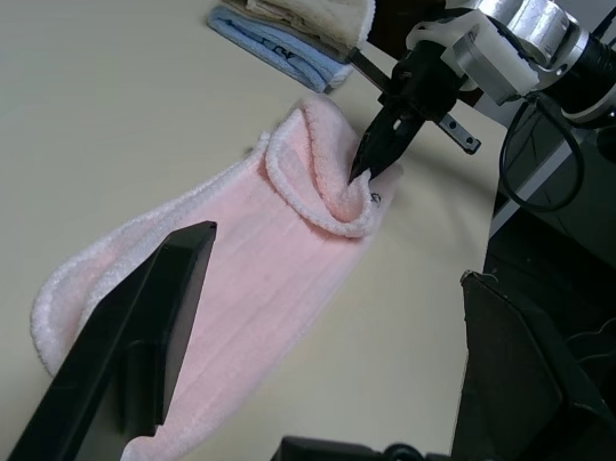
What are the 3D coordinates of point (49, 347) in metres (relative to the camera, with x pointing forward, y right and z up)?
(0.207, -0.119, -0.054)

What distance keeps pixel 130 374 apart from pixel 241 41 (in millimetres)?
484

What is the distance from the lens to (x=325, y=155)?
1.220ft

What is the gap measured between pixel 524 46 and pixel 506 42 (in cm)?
3.4

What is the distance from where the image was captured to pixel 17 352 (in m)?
0.20

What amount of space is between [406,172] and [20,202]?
334 mm

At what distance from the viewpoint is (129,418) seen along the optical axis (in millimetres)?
79

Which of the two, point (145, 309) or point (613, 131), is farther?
point (613, 131)

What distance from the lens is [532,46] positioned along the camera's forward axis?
0.34m

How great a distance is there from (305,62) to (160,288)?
0.45 metres

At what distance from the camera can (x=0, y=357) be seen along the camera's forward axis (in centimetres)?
20.1

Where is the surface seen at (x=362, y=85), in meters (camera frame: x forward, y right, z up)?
(0.567, 0.069, 0.182)

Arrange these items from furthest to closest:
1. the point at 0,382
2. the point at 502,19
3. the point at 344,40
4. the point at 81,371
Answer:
the point at 344,40 > the point at 502,19 > the point at 0,382 > the point at 81,371

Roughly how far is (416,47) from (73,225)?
11.19 inches

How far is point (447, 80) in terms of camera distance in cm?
35.0

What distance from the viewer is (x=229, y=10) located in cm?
49.2

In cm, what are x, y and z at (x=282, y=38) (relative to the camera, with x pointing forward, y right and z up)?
(48.5, -2.7, 20.6)

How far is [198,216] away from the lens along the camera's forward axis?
0.29 m

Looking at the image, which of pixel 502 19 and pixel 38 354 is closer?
pixel 38 354

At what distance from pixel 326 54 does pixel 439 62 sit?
18.1cm

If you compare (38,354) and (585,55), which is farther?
(585,55)

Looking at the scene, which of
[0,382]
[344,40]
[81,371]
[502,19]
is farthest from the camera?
[344,40]

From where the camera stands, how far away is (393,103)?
14.55 inches
